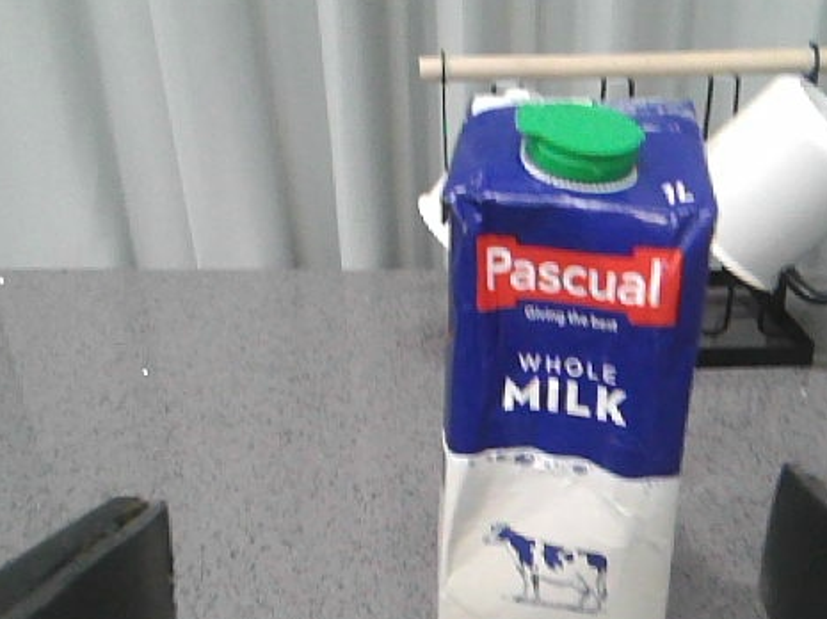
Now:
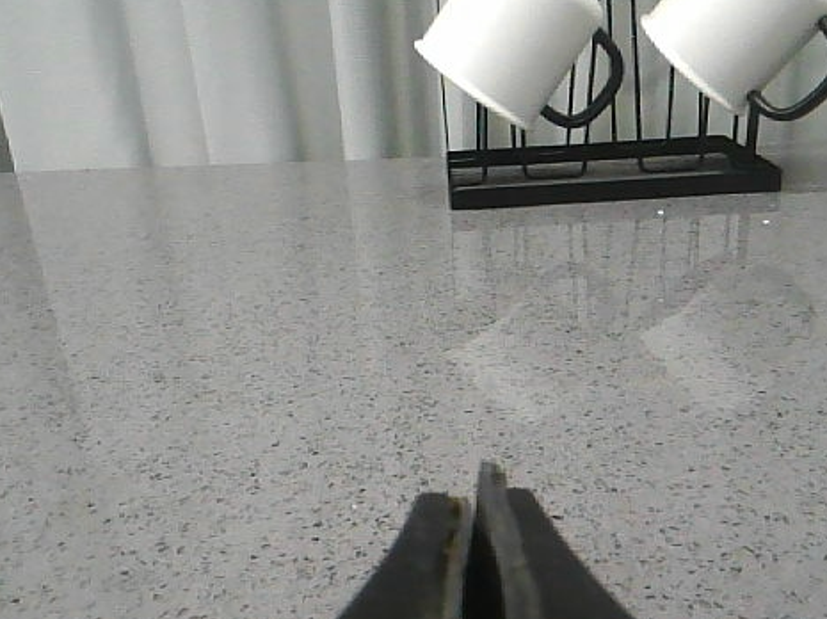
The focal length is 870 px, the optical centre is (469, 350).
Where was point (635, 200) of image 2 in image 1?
hidden
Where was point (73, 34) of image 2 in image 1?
[50, 130]
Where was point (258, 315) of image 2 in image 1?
[235, 568]
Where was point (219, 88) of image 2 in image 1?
[207, 191]
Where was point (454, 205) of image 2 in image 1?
hidden
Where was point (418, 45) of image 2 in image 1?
[422, 209]
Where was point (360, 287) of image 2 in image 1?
[349, 516]
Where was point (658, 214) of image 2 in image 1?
hidden
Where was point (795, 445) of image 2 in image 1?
out of view
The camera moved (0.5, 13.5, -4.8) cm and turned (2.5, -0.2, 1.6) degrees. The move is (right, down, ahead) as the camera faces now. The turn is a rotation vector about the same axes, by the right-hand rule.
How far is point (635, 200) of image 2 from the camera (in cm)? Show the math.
Match in image 1: hidden, so can't triangulate
Estimated depth ≈ 59.5 cm
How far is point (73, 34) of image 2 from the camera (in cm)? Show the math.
Match in image 1: (50, 130)
Lens distortion: small
Without the rotation = (50, 130) rotated by (-2.5, 0.2, -1.6) degrees = (52, 182)
Shift in y = 182 - 34 = 148 px
Pixels from centre = 182 - 350 = -168 px
Depth = (focal length · move down - pixels from centre · move ahead) / shift = (870 · 13.5 - (-168) · (-4.8)) / 148 = (11745 - 806.4) / 148 = 10938.6 / 148 = 73.9 cm
